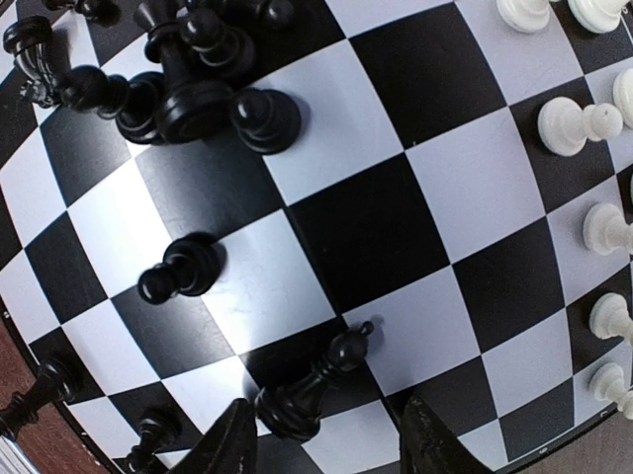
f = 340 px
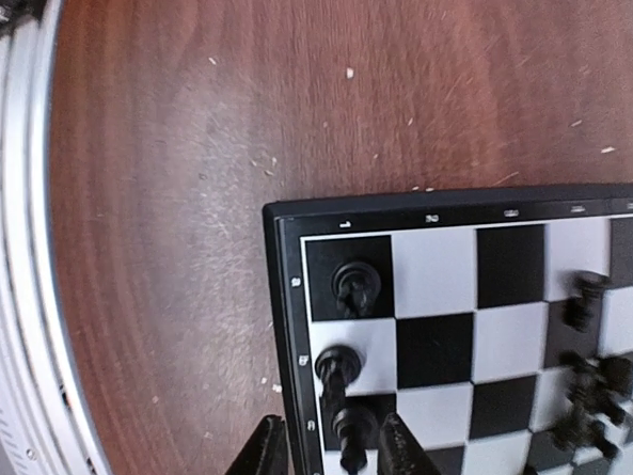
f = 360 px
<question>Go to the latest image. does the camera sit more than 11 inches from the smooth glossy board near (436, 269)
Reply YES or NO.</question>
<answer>NO</answer>
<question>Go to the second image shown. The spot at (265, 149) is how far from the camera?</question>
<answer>5.8 inches</answer>
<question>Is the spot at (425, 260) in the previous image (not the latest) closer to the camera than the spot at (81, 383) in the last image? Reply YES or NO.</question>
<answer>YES</answer>
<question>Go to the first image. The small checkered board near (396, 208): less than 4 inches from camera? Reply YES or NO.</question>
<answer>YES</answer>
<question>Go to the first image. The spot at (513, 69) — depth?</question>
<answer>2.8 inches</answer>
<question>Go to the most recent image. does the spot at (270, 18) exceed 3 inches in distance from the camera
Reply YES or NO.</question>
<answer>YES</answer>
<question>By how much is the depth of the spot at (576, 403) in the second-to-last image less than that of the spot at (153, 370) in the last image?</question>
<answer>2.9 inches</answer>
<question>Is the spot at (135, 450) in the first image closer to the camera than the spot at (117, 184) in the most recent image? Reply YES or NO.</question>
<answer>YES</answer>
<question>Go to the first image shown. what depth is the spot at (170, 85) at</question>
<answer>2.5 inches</answer>
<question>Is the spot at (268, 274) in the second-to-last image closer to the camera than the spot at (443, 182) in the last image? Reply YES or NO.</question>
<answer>YES</answer>
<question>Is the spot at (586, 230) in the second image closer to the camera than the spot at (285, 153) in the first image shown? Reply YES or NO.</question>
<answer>NO</answer>
